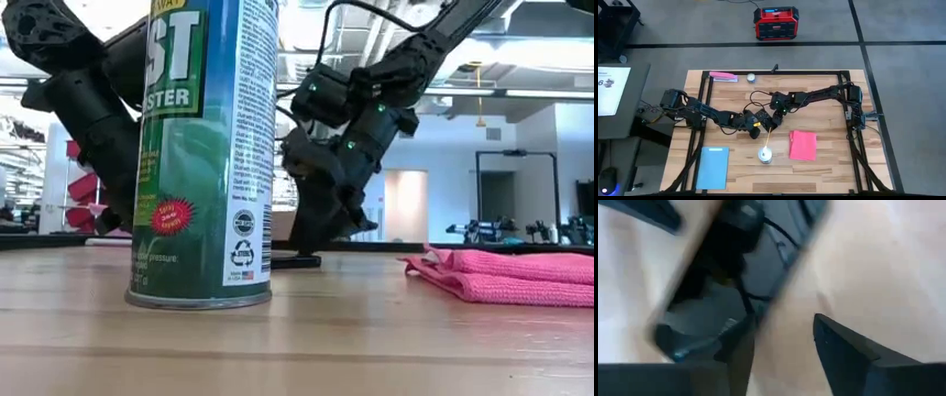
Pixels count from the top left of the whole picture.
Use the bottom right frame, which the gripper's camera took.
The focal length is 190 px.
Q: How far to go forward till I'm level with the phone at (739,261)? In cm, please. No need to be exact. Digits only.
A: 4
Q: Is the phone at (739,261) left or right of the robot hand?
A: left
